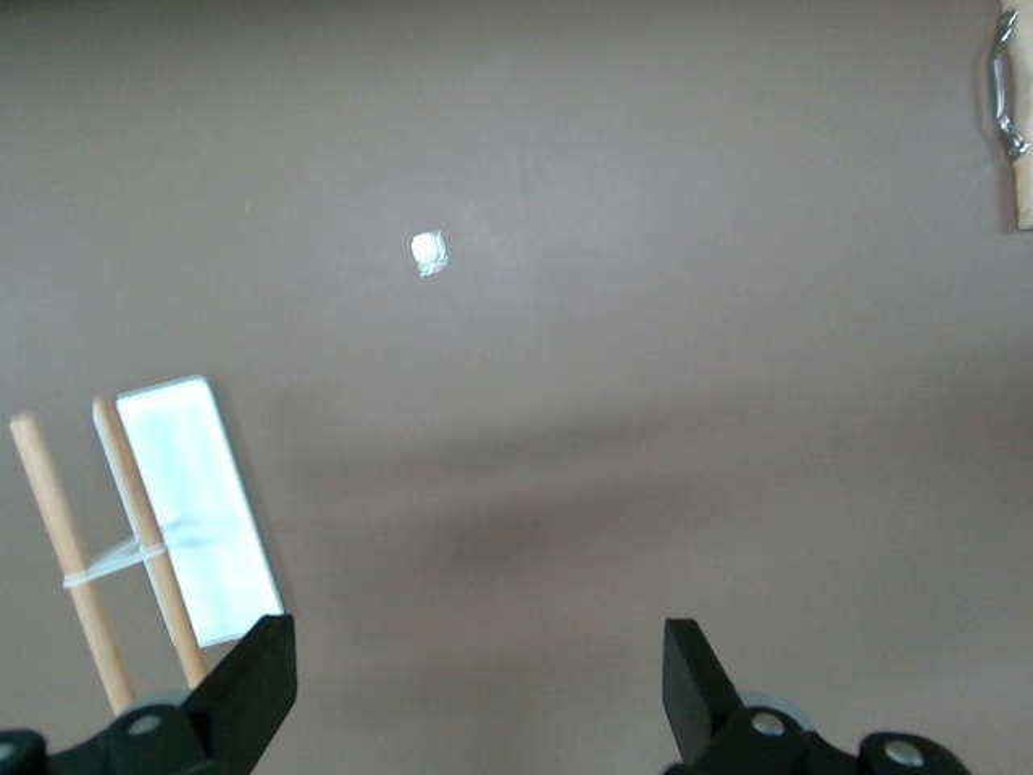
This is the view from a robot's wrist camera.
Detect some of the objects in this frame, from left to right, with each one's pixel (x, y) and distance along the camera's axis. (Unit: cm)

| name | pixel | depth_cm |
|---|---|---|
| wooden dowel | [62, 528] | 44.4 |
| wooden dowel | [125, 467] | 46.8 |
| white rectangular panel | [179, 443] | 56.6 |

